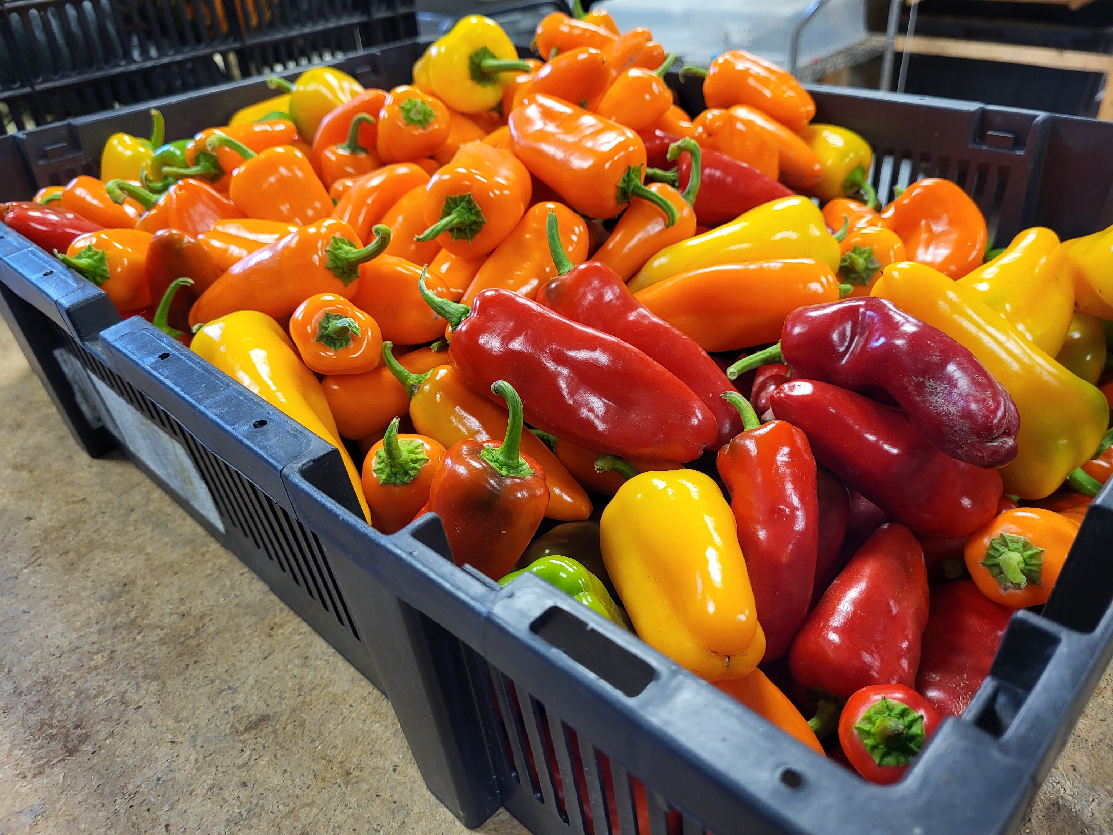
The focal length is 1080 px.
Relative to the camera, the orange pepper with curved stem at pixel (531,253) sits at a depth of 0.392 metres.
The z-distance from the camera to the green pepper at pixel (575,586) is 0.300 metres.
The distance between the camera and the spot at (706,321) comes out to 0.375 metres.
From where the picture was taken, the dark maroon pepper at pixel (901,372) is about 0.309 metres away.
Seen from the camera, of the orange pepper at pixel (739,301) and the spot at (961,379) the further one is the orange pepper at pixel (739,301).
